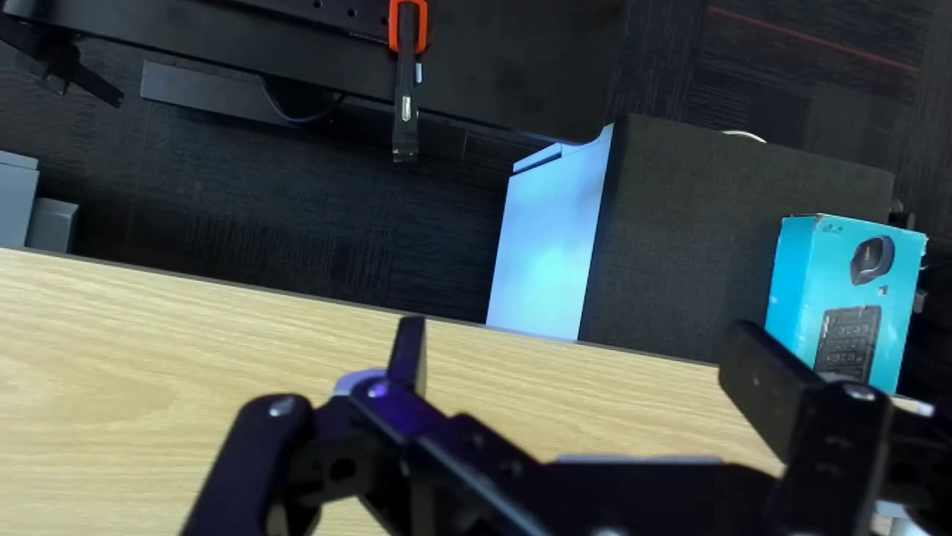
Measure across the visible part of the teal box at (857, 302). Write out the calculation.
Physical span ≈ 20.1 cm
Edges: (770, 284), (911, 314)
Span in the image = √((911 − 770)² + (314 − 284)²) = 144 px
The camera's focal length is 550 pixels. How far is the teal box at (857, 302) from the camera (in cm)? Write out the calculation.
Depth = focal length × physical span ÷ span in the image = 550 × 20.1 ÷ 144 = 76.8 cm
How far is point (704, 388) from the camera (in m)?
0.501
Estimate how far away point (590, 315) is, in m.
0.713
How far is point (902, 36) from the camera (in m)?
1.469
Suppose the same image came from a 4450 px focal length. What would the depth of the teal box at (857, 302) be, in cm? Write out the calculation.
Depth = focal length × physical span ÷ span in the image = 4450 × 20.1 ÷ 144 = 621.1 cm
